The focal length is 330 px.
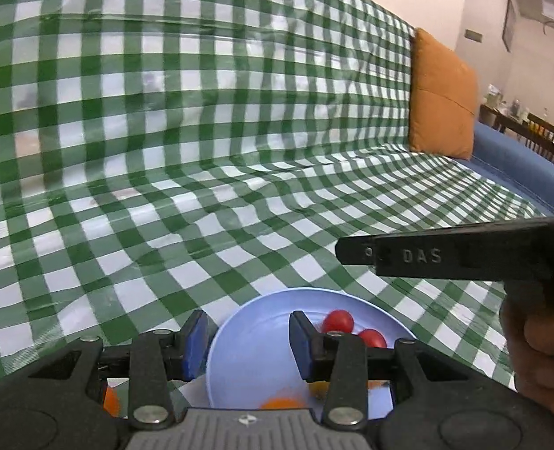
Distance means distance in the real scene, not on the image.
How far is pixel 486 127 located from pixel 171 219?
1.442m

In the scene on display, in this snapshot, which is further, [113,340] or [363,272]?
[363,272]

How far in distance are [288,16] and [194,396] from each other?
0.616 metres

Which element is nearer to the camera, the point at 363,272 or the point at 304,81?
the point at 363,272

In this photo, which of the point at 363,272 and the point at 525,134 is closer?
the point at 363,272

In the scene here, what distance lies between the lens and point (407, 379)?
0.072 metres

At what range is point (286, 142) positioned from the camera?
62.9cm

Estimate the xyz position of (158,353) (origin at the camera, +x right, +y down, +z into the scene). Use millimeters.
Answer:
(-33, 35, 82)

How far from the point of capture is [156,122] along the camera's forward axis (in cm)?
43.0

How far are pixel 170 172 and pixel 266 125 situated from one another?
206 mm

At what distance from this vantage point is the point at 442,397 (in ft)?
0.199

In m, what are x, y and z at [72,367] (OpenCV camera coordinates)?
(-0.057, 0.040, 0.073)

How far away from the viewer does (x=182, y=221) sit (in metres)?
0.391

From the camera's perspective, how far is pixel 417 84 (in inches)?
37.22

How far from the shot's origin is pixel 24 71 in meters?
0.268

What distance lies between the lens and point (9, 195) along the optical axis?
0.306m

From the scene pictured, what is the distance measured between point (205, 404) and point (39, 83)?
388 millimetres
